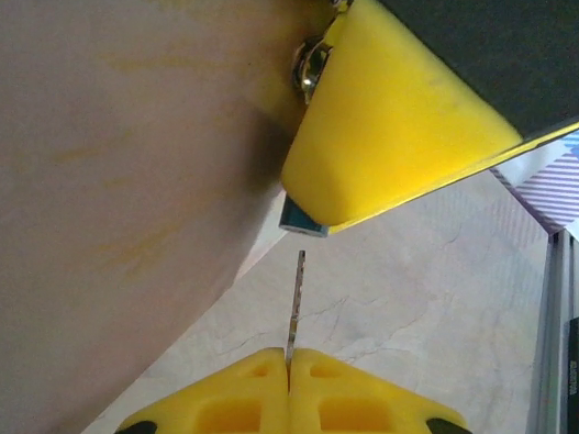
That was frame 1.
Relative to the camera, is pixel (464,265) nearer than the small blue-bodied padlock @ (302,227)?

No

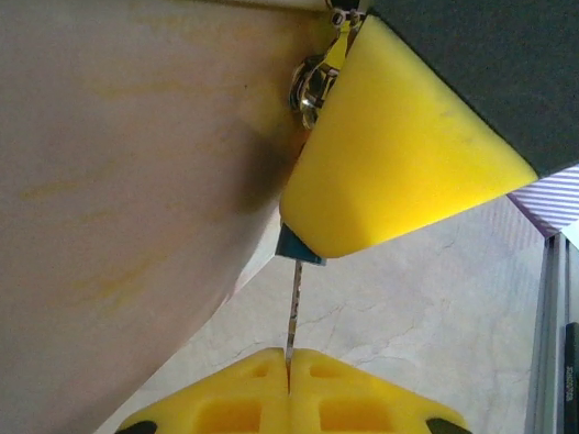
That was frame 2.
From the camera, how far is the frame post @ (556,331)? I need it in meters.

0.439 metres.

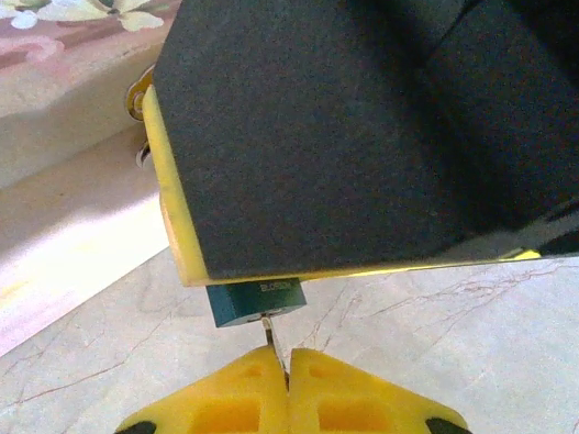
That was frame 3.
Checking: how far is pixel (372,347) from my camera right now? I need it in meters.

That's 0.147 metres.

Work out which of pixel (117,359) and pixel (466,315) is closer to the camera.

The closer one is pixel (117,359).

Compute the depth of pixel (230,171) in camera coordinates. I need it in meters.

It's roughly 0.060 metres from the lens.

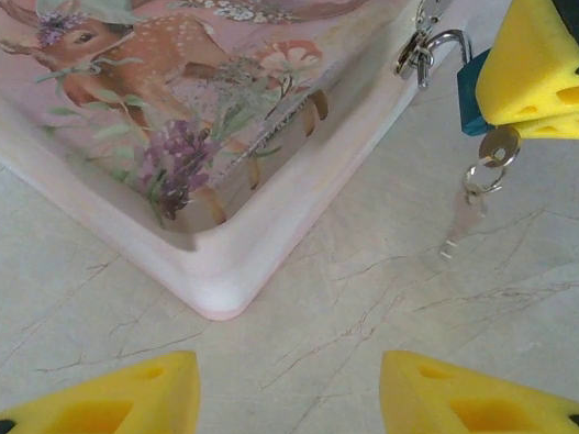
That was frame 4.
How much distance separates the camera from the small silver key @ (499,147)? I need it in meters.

0.135 metres or so.

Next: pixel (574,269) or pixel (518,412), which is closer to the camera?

Pixel (518,412) is nearer the lens.

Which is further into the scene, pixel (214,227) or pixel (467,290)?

Pixel (467,290), I'd say.

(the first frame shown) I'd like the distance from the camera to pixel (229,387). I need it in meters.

Close to 0.074 metres.

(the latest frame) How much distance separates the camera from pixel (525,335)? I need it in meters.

It's 0.167 metres away.

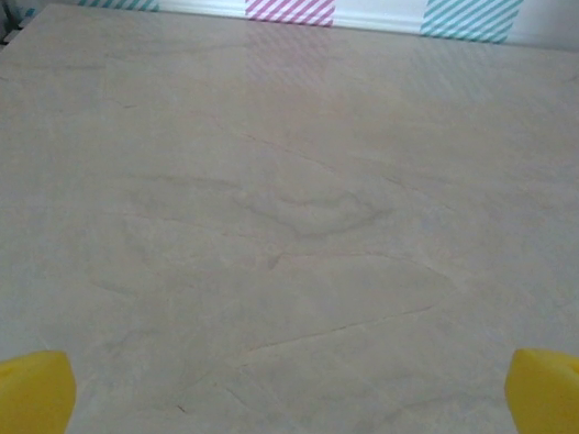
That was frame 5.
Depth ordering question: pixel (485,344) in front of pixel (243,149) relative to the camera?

Yes

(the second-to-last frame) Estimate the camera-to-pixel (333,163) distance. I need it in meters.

0.167 metres, roughly.

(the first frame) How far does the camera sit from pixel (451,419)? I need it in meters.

Its depth is about 0.064 metres.

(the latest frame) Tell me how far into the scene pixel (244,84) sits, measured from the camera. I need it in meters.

Roughly 0.354 metres from the viewpoint.

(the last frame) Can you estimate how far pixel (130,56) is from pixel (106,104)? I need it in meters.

~0.070 metres

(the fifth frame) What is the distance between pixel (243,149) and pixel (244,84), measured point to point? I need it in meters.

Roughly 0.081 metres.

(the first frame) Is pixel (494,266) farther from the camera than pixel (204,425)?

Yes

